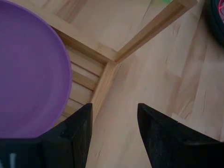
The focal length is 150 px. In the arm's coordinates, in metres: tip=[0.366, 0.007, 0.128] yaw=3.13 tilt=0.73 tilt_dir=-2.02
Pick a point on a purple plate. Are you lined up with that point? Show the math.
Purple plate: at (4, 70)
Going straight down, the gripper lands at: (79, 123)
Offset right in the image ≈ -0.106 m
Offset up in the image ≈ 0.064 m
Image right, in the arm's axes = (cos(yaw), sin(yaw)) = (cos(3.13), sin(3.13)) = (-1.000, 0.012)
Image up, in the arm's axes = (-sin(yaw), cos(yaw)) = (-0.012, -1.000)
Move = offset right * image right + offset up * image up = -0.106 * (-1.000, 0.012) + 0.064 * (-0.012, -1.000) = (0.105, -0.065) m
Target = tip + move = (0.366, 0.007) + (0.105, -0.065) = (0.471, -0.058) m
Distance to move = sqrt(0.105^2 + (-0.065)^2) = 0.123 m
Lined up (within 0.02 m)? 0.123 >= 0.02, so no
